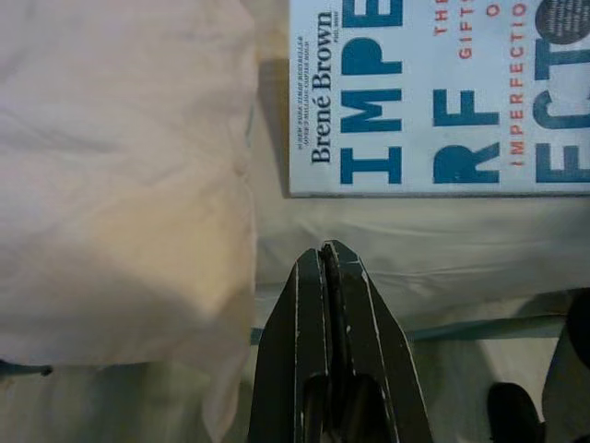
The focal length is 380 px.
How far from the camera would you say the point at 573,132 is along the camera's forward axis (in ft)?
0.754

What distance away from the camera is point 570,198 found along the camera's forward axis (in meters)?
0.235

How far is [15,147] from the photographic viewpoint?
0.488ft

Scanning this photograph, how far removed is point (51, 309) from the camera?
16.1 centimetres

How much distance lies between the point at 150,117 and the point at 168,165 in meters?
0.024

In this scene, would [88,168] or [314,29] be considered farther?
[314,29]

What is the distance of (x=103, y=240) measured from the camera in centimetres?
15.2

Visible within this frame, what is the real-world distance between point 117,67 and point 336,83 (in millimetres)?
132

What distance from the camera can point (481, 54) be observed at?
0.235 m

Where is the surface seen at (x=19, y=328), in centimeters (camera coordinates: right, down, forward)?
(-12.4, 4.7, 16.9)

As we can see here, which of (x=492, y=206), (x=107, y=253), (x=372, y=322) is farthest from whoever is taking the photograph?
(x=492, y=206)

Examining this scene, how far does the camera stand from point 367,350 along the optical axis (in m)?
0.068

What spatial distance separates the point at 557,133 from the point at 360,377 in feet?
0.777

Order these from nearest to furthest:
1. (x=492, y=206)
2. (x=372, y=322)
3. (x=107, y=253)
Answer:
1. (x=372, y=322)
2. (x=107, y=253)
3. (x=492, y=206)

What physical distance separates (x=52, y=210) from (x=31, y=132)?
3.3 cm

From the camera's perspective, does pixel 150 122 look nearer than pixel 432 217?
Yes

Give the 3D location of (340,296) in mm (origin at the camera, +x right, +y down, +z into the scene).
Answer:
(9, 15, 78)

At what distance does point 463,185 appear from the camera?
240mm

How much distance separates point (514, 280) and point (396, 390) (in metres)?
0.245

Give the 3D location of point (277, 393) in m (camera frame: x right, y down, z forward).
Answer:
(-0.004, 0.029, 0.064)

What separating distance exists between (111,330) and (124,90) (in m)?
0.108

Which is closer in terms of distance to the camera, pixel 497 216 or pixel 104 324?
pixel 104 324

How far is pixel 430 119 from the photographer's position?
0.240 m
